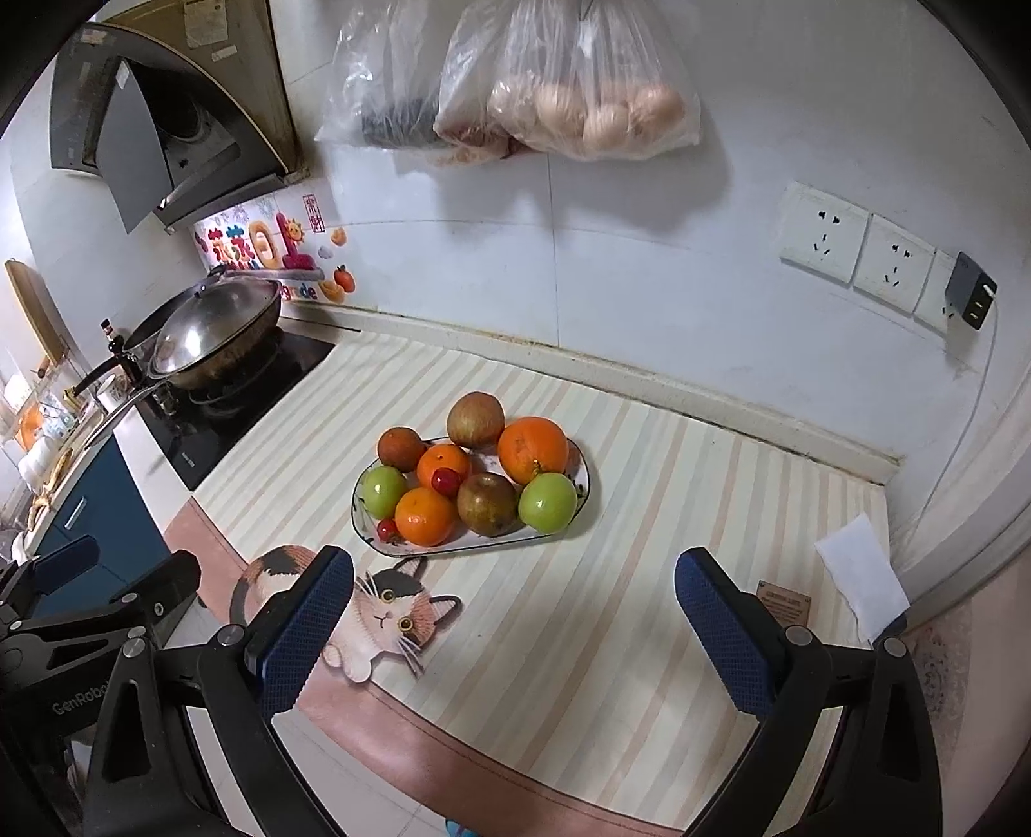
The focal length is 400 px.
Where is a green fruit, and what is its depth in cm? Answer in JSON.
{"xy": [549, 498], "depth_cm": 37.8}
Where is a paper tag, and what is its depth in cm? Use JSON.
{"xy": [789, 606], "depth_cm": 32.6}
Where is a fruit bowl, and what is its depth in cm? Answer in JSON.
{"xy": [484, 460], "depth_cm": 49.2}
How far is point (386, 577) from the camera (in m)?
0.407
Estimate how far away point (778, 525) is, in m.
0.393
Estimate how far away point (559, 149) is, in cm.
29.8
